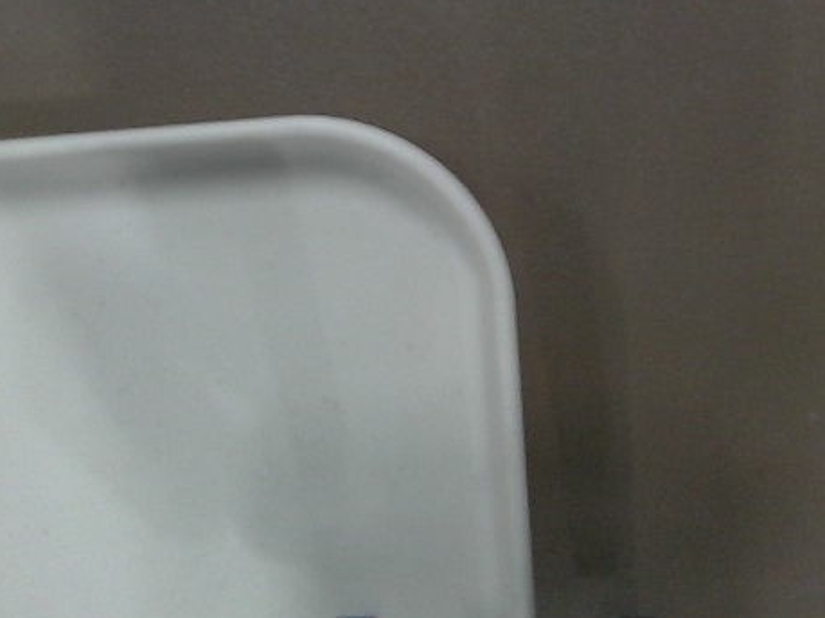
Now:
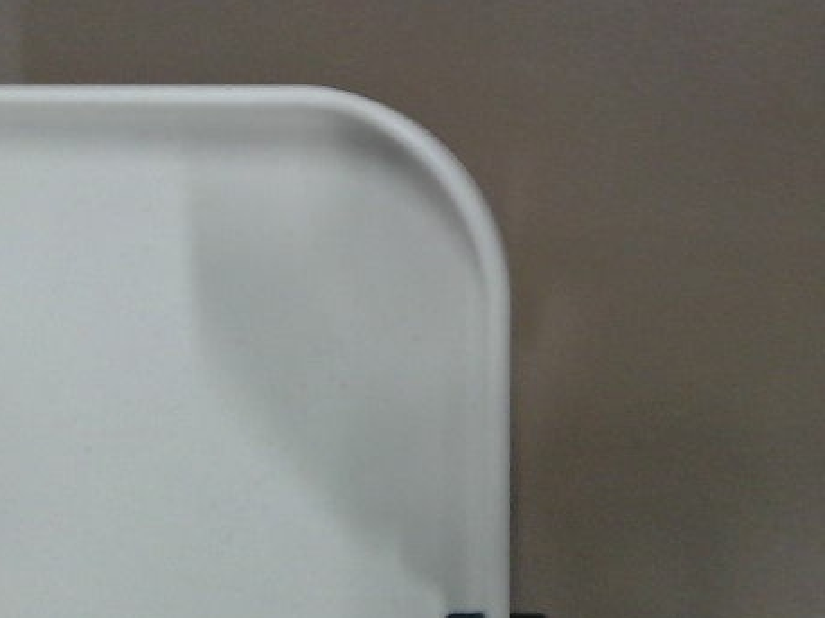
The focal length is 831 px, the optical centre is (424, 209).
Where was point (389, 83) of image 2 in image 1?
out of view
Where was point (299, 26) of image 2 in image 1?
out of view
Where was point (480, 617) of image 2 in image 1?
moved
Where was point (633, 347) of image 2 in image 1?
out of view
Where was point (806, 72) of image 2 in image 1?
out of view
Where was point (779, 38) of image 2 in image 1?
out of view
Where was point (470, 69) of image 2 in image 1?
out of view
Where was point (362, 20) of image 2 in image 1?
out of view
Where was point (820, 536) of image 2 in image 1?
out of view
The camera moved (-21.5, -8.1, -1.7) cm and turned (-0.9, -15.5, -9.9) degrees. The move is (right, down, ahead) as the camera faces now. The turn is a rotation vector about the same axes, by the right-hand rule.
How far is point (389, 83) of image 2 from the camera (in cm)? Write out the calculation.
In image 1: out of view, so can't triangulate
Depth ≈ 24.0 cm
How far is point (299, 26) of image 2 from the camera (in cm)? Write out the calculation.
In image 1: out of view, so can't triangulate
Depth ≈ 24.7 cm
